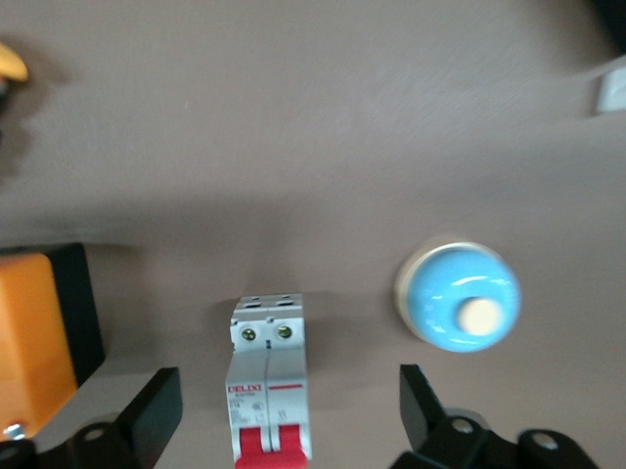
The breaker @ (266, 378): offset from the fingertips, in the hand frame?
11 millimeters to the left / 3 millimeters down / 2 millimeters forward
